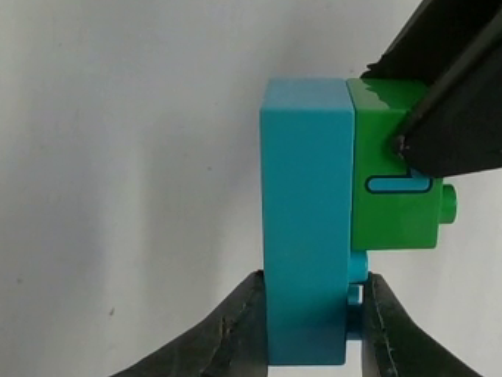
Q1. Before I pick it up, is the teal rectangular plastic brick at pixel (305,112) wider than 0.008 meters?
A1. Yes

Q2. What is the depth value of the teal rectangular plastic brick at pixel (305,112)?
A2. 11.3 centimeters

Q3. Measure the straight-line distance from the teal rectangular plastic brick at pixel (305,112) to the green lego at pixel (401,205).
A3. 2.8 centimeters

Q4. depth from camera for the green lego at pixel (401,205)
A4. 12.3 centimeters

